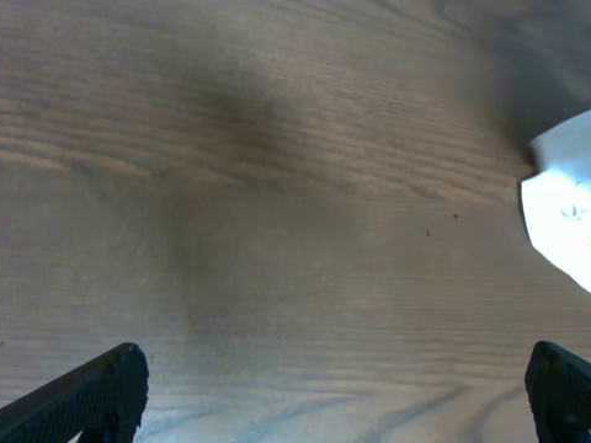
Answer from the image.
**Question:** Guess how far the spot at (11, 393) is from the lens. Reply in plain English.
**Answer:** That's 0.284 metres.

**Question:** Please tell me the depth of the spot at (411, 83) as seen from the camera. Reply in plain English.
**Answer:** It's about 0.426 metres away.

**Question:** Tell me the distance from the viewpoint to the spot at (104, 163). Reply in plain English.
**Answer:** Roughly 0.336 metres.

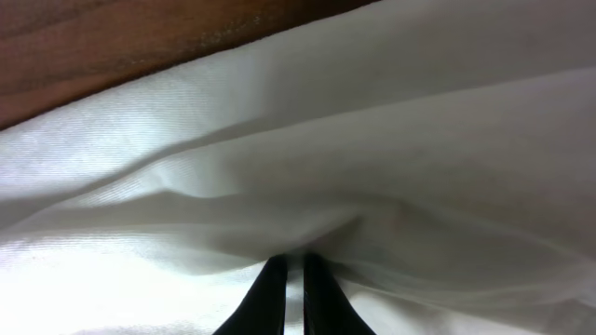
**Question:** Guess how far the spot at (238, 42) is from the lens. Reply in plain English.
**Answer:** That's 0.085 metres.

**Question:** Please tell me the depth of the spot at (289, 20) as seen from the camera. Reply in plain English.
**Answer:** It's about 0.081 metres away.

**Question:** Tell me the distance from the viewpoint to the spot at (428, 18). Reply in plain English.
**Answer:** Roughly 0.075 metres.

